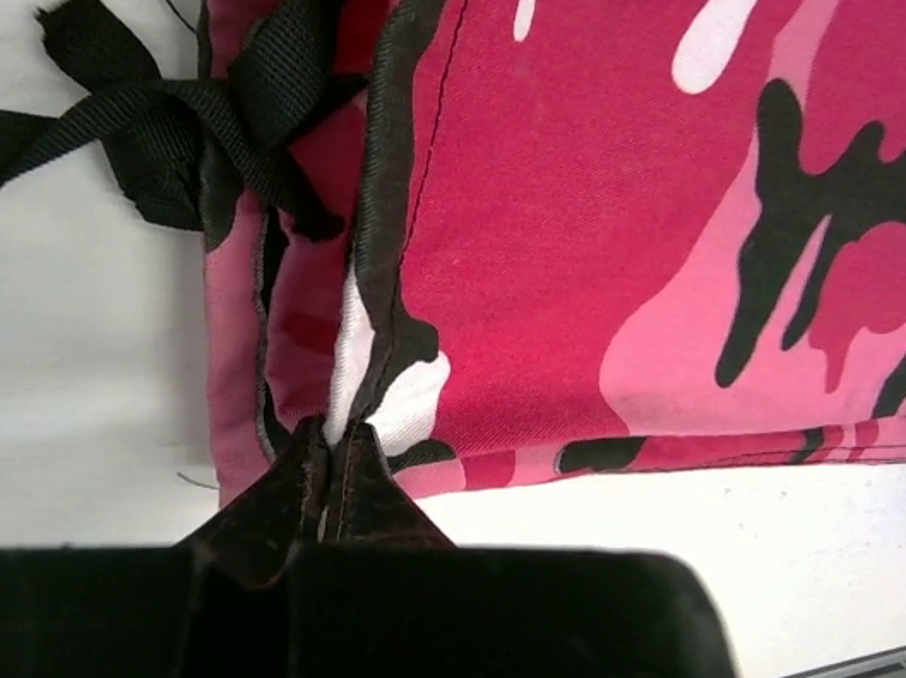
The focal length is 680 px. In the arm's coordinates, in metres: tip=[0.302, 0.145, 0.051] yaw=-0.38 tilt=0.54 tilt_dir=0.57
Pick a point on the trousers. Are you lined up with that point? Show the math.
Trousers: at (602, 202)
Going straight down, the gripper lands at: (315, 392)
Error right in the image ≈ 0.084 m
Error up in the image ≈ 0.040 m
Image right, in the arm's axes = (cos(yaw), sin(yaw)) = (cos(-0.38), sin(-0.38)) = (0.929, -0.371)
Image up, in the arm's axes = (-sin(yaw), cos(yaw)) = (0.371, 0.929)
Move = error right * image right + error up * image up = 0.084 * (0.929, -0.371) + 0.040 * (0.371, 0.929) = (0.093, 0.006) m
Target = tip + move = (0.302, 0.145) + (0.093, 0.006) = (0.395, 0.151) m
Length of the move = sqrt(0.093^2 + 0.006^2) = 0.093 m
Lined up (within 0.02 m)? 0.093 >= 0.02, so no
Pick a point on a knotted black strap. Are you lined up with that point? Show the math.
Knotted black strap: at (156, 117)
Going straight down, the gripper lands at: (315, 392)
Error right in the image ≈ -0.029 m
Error up in the image ≈ 0.066 m
Image right, in the arm's axes = (cos(yaw), sin(yaw)) = (cos(-0.38), sin(-0.38)) = (0.929, -0.371)
Image up, in the arm's axes = (-sin(yaw), cos(yaw)) = (0.371, 0.929)
Move = error right * image right + error up * image up = -0.029 * (0.929, -0.371) + 0.066 * (0.371, 0.929) = (-0.002, 0.072) m
Target = tip + move = (0.302, 0.145) + (-0.002, 0.072) = (0.300, 0.217) m
Length of the move = sqrt((-0.002)^2 + 0.072^2) = 0.072 m
Lined up (within 0.02 m)? 0.072 >= 0.02, so no
